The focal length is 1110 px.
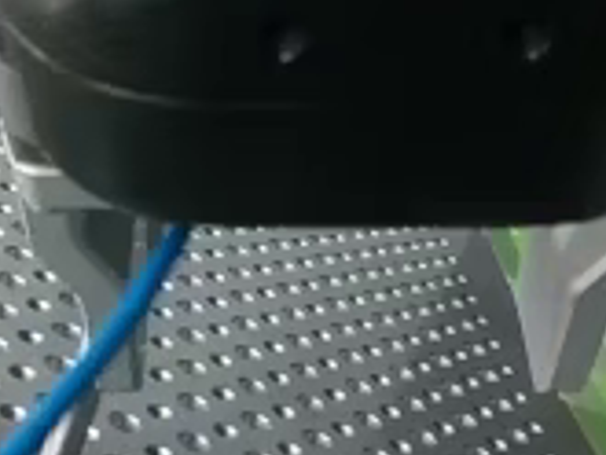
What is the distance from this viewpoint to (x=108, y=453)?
0.286 metres

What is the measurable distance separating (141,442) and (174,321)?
0.245 feet

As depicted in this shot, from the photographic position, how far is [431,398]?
0.393 meters

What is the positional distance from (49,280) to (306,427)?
96mm

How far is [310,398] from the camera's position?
35.5 centimetres

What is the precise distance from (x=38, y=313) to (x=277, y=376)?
8.0 centimetres

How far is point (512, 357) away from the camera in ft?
1.479

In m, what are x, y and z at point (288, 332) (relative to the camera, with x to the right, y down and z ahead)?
(-0.005, 0.037, 0.391)

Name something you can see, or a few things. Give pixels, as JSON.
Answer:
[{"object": "black housing", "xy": [383, 20]}]

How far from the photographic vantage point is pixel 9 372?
30.1cm

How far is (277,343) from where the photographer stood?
0.380m

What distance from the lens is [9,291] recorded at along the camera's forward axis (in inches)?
13.35

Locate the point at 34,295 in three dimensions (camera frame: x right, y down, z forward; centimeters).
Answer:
(-8.4, 2.1, 34.4)

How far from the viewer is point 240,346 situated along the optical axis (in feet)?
1.207

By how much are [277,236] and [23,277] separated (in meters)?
0.141
